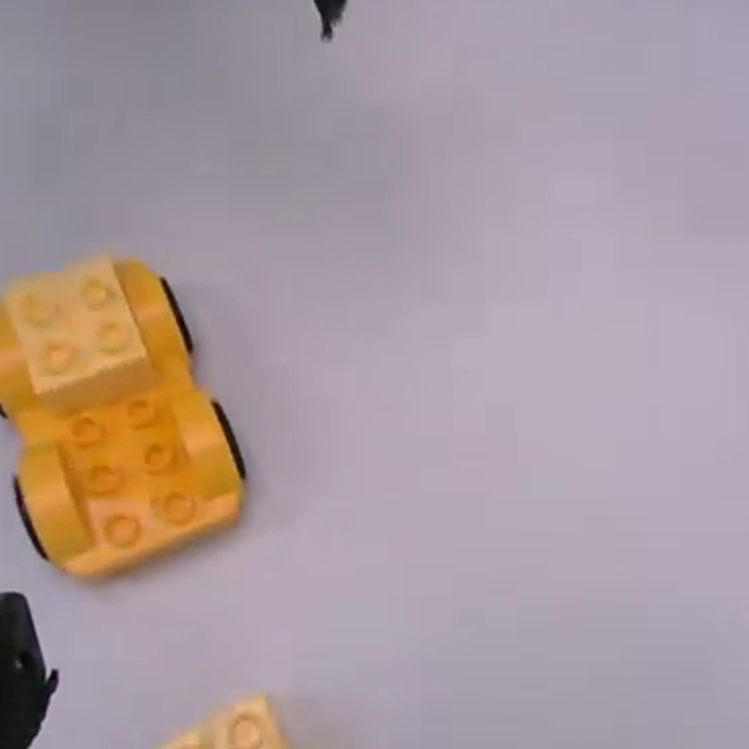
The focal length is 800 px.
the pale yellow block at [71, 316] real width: 1.2 inches
